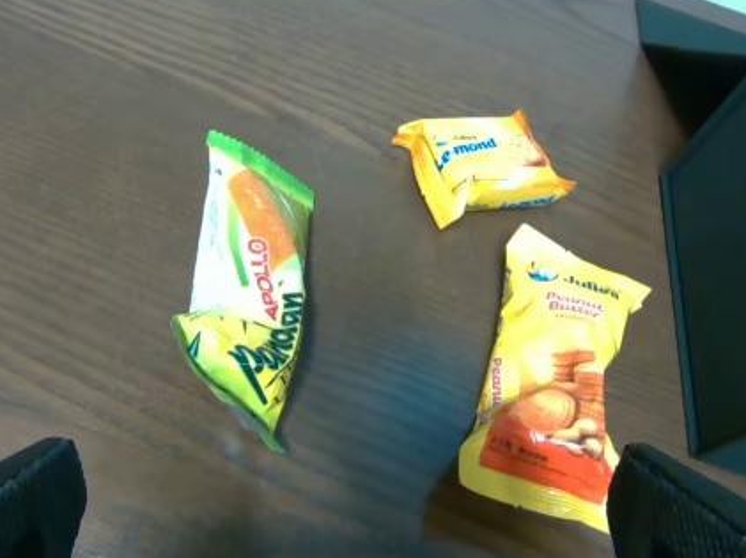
Tell me the sideways offset of the green packet seen at (238, 330) relative to the end effector. Report lengths in cm. Roughly is fine. Number only. Positive means right.

-3

What is the Euclidean distance from the gripper fingertips to the yellow packet seen at (537, 450) (cm)? Roughly is fine. Number only.

13

What is the projected distance from the fingertips to the green packet seen at (238, 330) along the approach direction (cm)? Roughly is fine. Number only.

10

